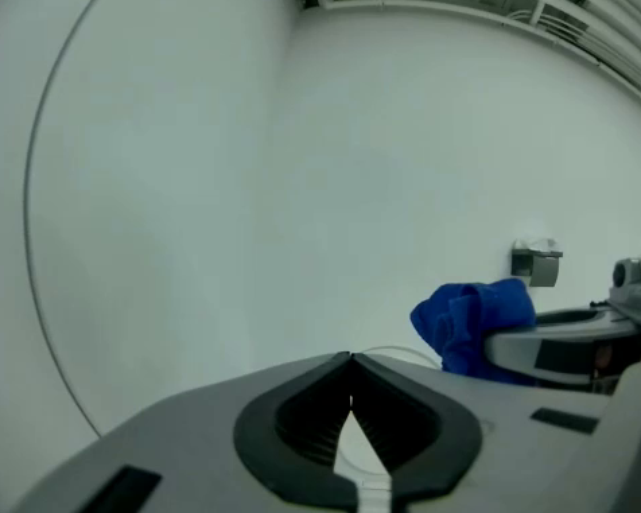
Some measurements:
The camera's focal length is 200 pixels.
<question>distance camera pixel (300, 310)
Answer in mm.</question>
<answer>about 784 mm</answer>
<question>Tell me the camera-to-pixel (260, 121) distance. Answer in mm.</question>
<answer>about 809 mm</answer>
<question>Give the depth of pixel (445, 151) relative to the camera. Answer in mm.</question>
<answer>about 651 mm</answer>
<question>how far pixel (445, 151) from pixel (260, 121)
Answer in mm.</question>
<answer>about 797 mm</answer>
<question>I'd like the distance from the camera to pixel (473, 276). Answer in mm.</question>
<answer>about 615 mm</answer>
